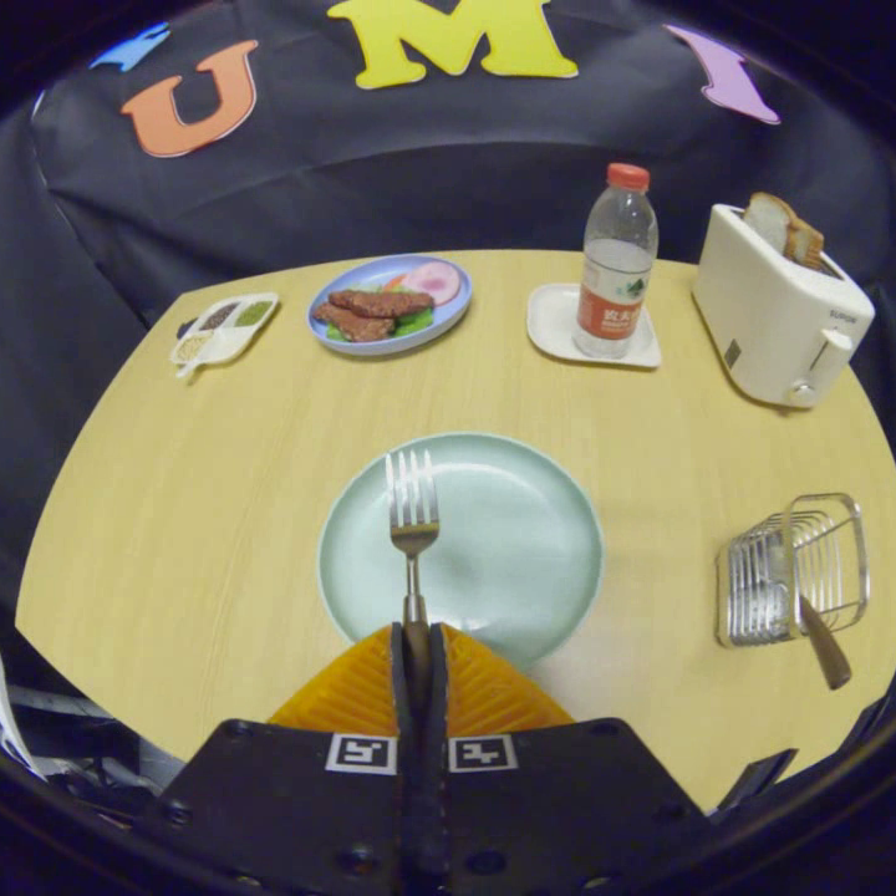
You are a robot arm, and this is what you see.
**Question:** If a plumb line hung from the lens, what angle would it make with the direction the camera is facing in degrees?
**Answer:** 31

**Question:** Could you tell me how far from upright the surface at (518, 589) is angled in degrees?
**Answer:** 86

